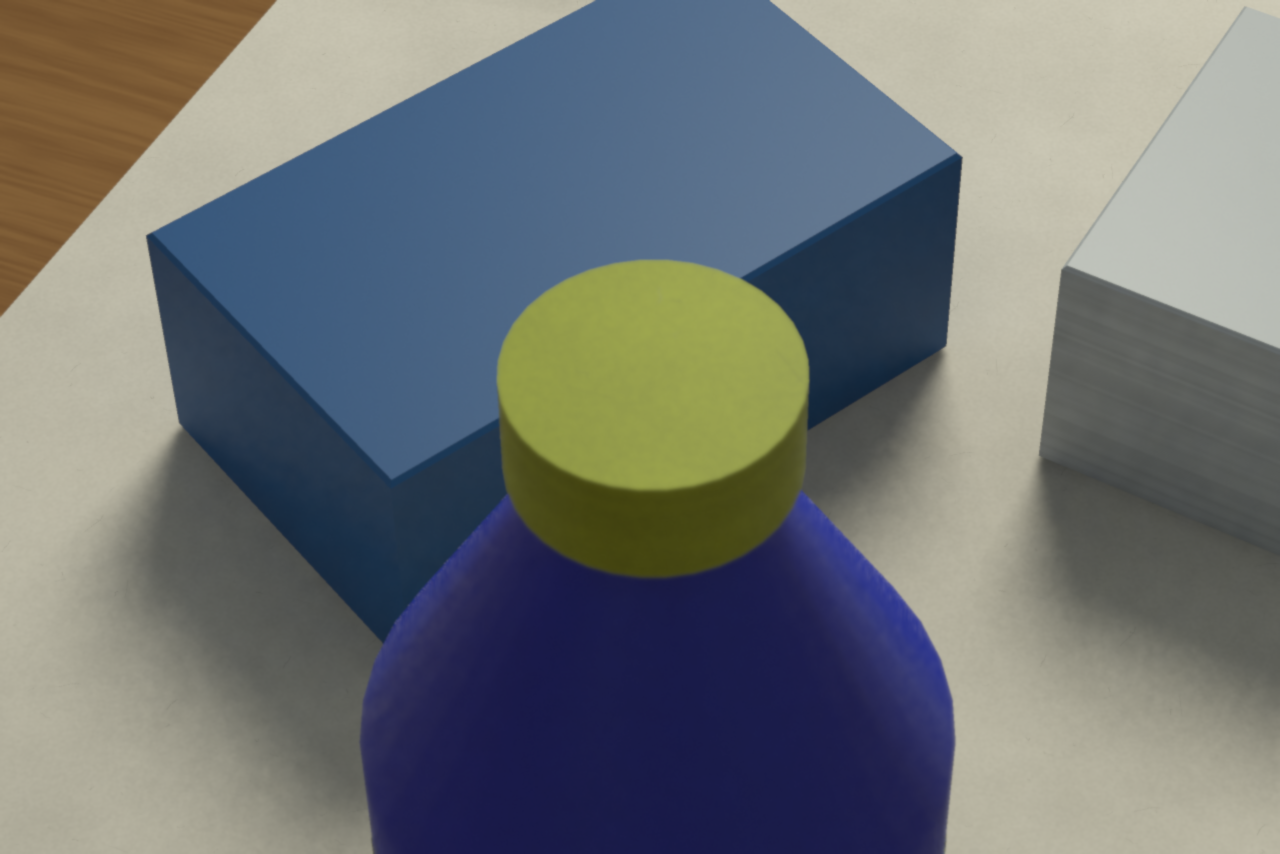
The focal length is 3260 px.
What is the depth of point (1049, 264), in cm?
58.1
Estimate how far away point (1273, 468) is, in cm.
52.2
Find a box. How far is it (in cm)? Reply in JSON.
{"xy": [506, 199], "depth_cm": 52.7}
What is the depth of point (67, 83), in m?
1.689
